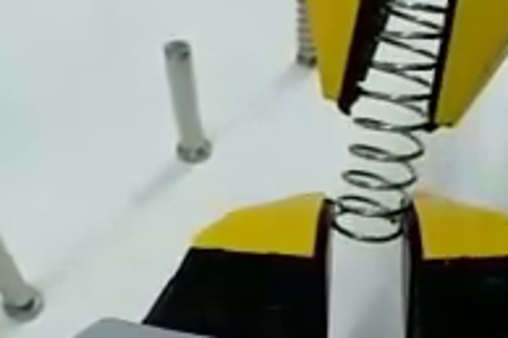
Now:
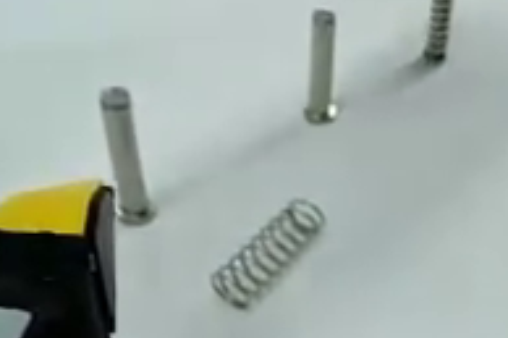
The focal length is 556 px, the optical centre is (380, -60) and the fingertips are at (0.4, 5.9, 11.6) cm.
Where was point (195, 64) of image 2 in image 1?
[59, 108]
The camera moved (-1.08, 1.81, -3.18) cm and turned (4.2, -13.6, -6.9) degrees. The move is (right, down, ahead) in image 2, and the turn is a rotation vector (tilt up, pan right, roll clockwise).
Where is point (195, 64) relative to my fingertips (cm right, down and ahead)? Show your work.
In image 1: (59, 108)
Lens distortion: too large to triangulate
Estimated depth ≈ 32.3 cm
Right of the camera ≈ -11.4 cm
Down from the camera ≈ 7.6 cm
From the fingertips = (right, down, depth) − fingertips = (-11.4, 7.6, 32.3) − (0.4, 5.9, 11.6) = (-11.8, 1.7, 20.7) cm
Would the fingertips close on that exact spot? no
